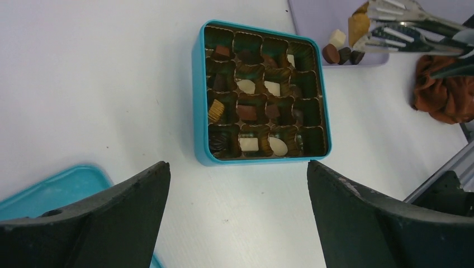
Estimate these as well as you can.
* **depth at the teal box at column 269, row 58 (centimetres):** 36.1
* **distance from camera to the tray at column 79, row 181 (centimetres):** 26.6
* **the teal box at column 269, row 58 - width (centimetres):** 19.1
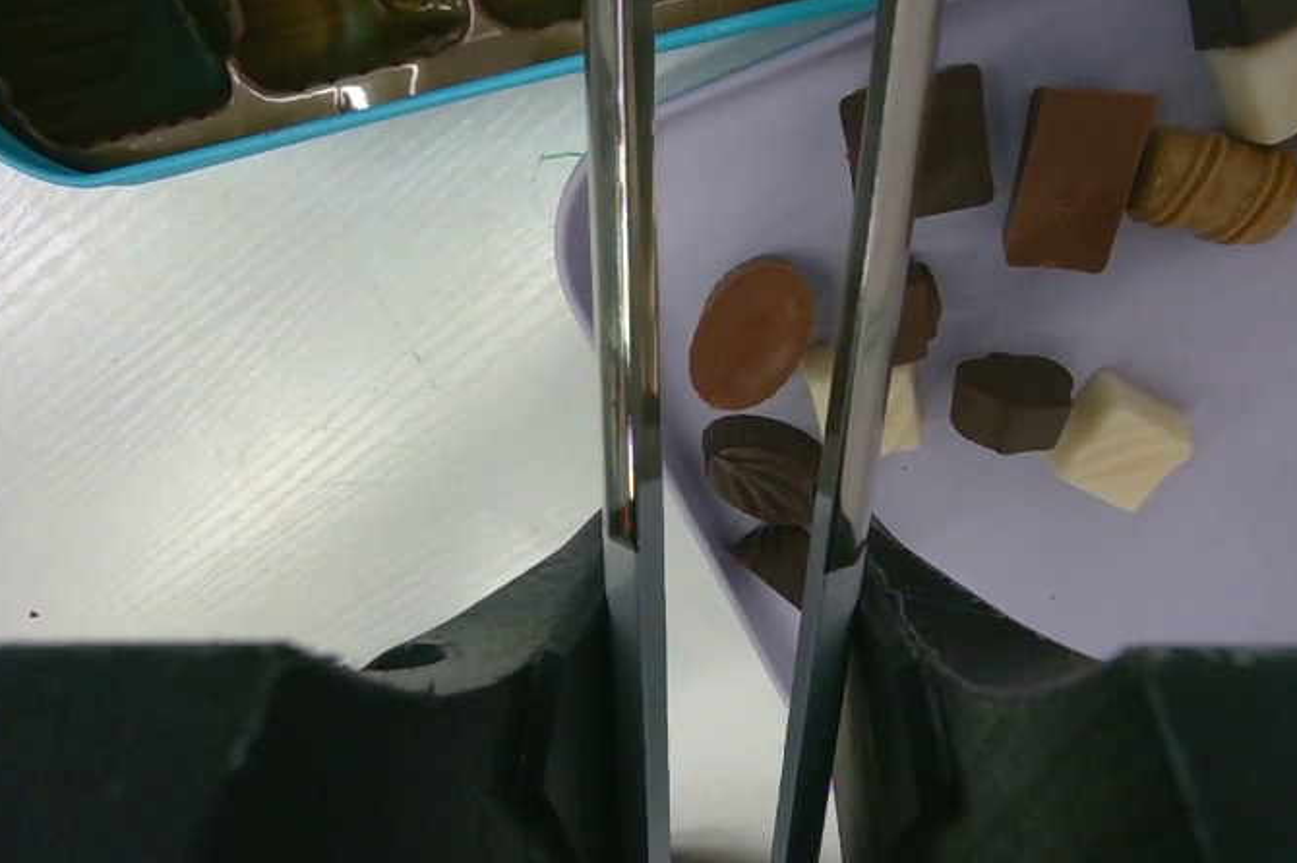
* **depth at the chocolate at column 1090, row 122 (centimetres):** 15.8
* **the chocolate at column 1090, row 122 - width (centimetres):** 2.2
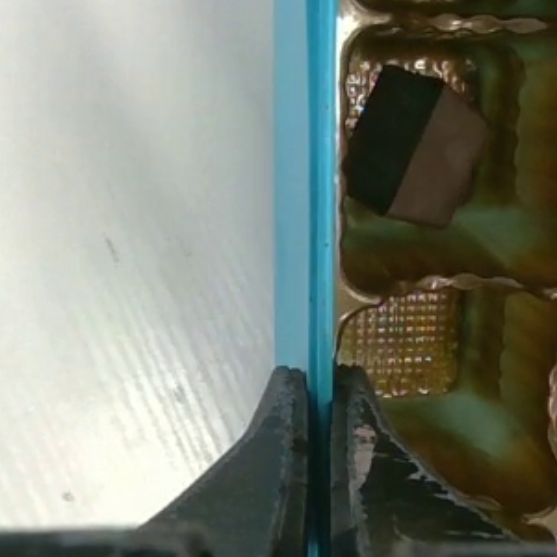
* **depth at the chocolate at column 418, row 140 (centimetres):** 17.7
